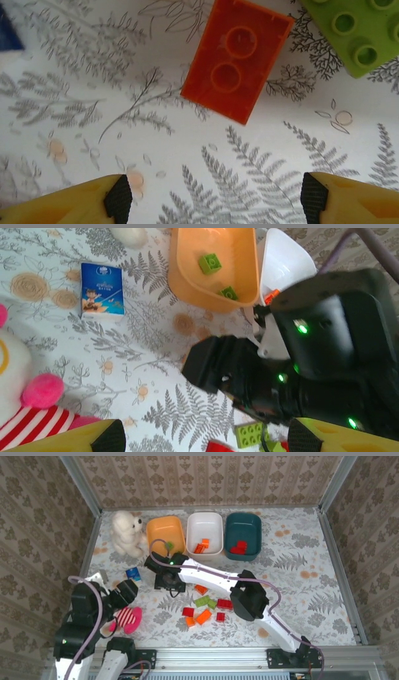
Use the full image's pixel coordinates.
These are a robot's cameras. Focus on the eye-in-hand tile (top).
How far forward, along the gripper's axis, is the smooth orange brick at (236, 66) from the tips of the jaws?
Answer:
about 3.1 centimetres
